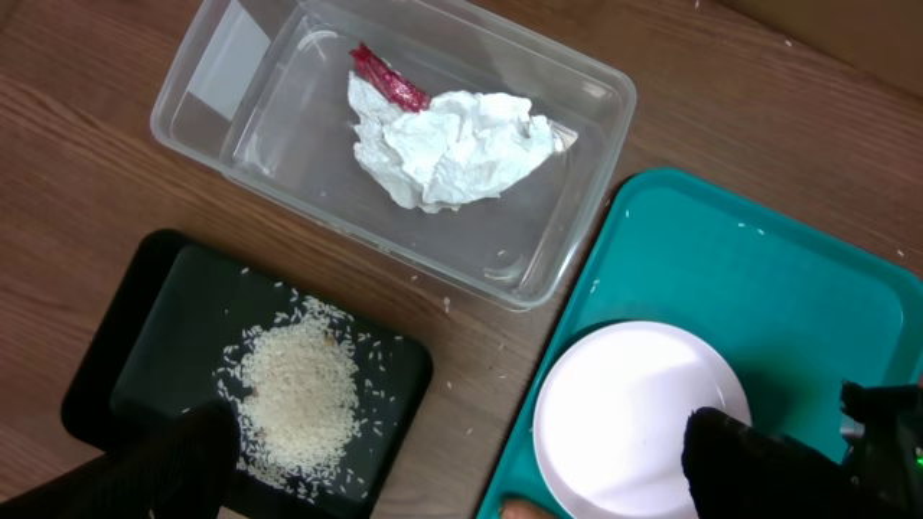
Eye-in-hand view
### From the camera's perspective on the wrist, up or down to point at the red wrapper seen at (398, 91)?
Up

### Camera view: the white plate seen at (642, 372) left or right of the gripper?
Right

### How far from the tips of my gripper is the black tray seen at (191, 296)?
Roughly 41.0 cm

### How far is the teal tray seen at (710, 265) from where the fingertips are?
Roughly 40.2 cm

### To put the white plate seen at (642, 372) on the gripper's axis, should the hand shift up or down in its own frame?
Down

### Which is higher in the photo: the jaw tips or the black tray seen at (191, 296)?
The black tray seen at (191, 296)

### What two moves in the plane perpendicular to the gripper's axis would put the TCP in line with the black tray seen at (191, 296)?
24.7 cm to the left, then 14.3 cm down

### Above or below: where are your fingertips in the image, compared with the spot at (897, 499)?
Above

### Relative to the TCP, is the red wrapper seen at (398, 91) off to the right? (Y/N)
N

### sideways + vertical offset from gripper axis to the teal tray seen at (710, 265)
22.5 cm to the right, then 12.0 cm down

